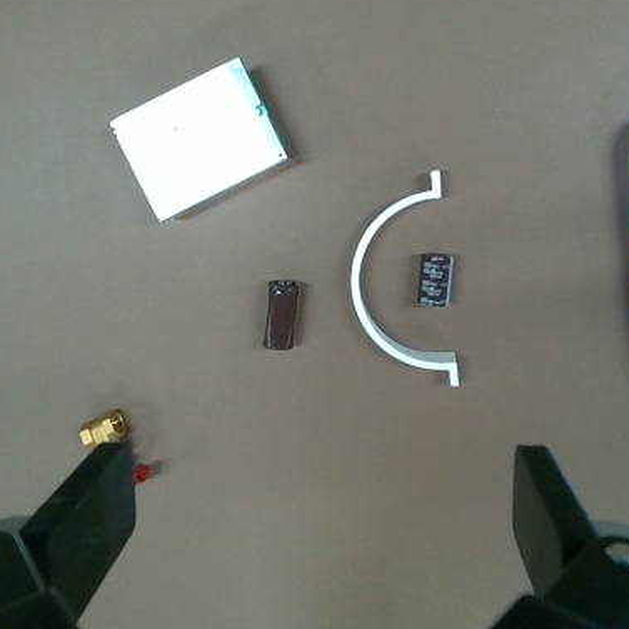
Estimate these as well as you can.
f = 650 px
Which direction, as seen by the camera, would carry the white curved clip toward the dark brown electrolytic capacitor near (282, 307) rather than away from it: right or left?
Left

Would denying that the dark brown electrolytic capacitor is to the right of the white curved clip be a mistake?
No

